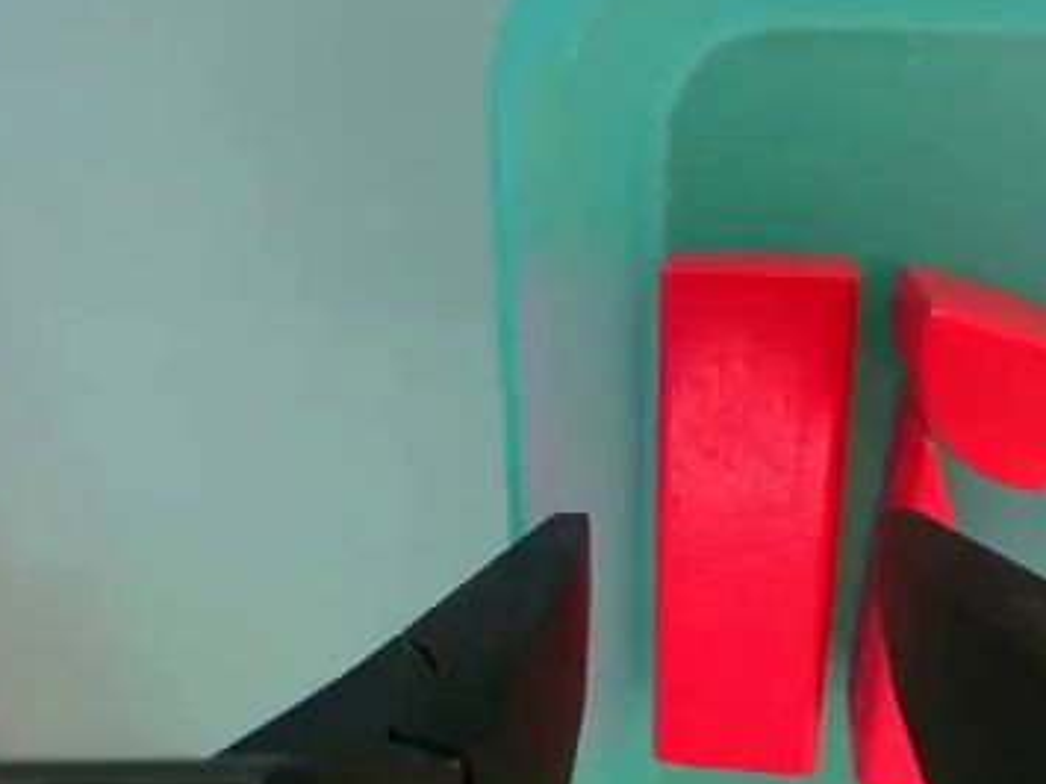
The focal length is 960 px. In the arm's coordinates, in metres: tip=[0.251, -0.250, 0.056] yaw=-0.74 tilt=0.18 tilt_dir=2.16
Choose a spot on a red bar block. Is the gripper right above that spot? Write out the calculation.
Red bar block: pixel (911, 484)
Going straight down, the gripper lands at: (776, 470)
Error right in the picture ≈ 0.018 m
Error up in the picture ≈ -0.002 m
Picture right, in the arm's axes = (cos(yaw), sin(yaw)) = (cos(-0.74), sin(-0.74)) = (0.738, -0.674)
Picture up, in the arm's axes = (-sin(yaw), cos(yaw)) = (0.674, 0.738)
Move = error right × picture right + error up × picture up = 0.018 × (0.738, -0.674) + (-0.002) × (0.674, 0.738) = (0.012, -0.014) m
Target = tip + move = (0.251, -0.250) + (0.012, -0.014) = (0.263, -0.264) m
Distance to move = √(0.012² + (-0.014)²) = 0.018 m
Lined up (within 0.02 m)? 0.018 < 0.02, so yes
